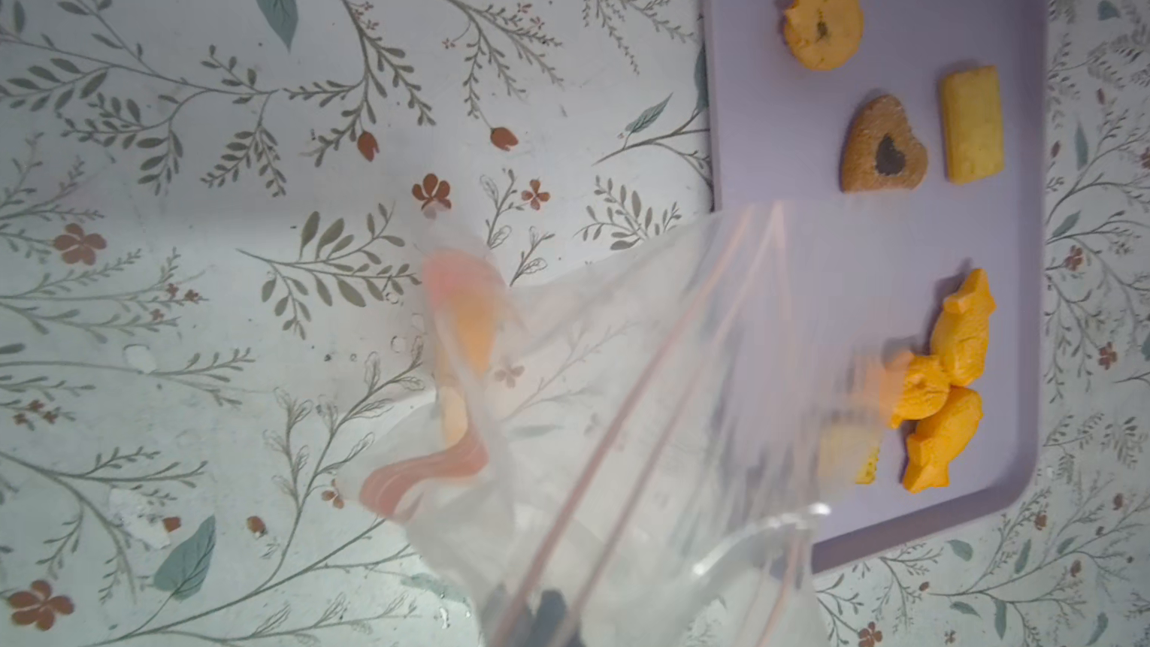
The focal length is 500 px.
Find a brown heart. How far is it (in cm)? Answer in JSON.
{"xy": [882, 144], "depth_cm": 26.0}
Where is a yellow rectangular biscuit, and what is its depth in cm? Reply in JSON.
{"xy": [971, 127], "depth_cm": 27.3}
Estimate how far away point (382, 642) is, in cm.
22.4
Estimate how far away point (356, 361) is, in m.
0.21
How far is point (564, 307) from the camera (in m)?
0.23
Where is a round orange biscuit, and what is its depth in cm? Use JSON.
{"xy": [821, 20], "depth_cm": 24.0}
